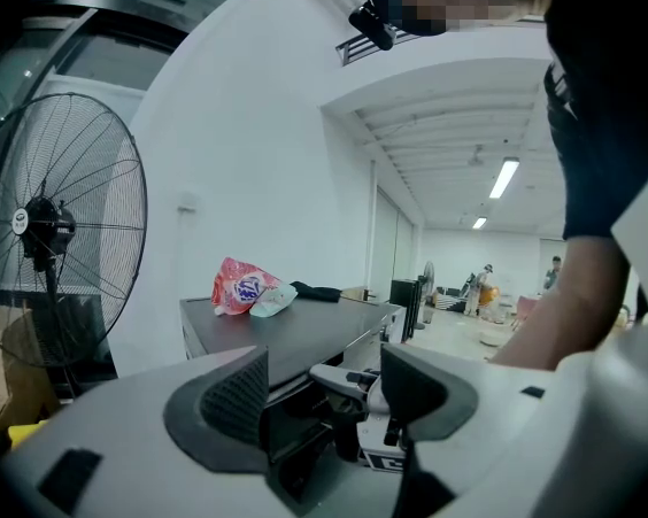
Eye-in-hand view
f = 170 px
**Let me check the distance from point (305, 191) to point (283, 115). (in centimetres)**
About 60.9 centimetres apart.

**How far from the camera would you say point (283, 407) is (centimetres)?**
The camera is 19.8 centimetres from point (283, 407).

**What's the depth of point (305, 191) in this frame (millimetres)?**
Estimated at 1309 millimetres.

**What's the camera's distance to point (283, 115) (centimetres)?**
Maybe 104.5 centimetres.

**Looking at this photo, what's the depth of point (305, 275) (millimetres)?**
Point (305, 275) sits about 1391 millimetres away.

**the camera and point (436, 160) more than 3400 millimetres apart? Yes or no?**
No

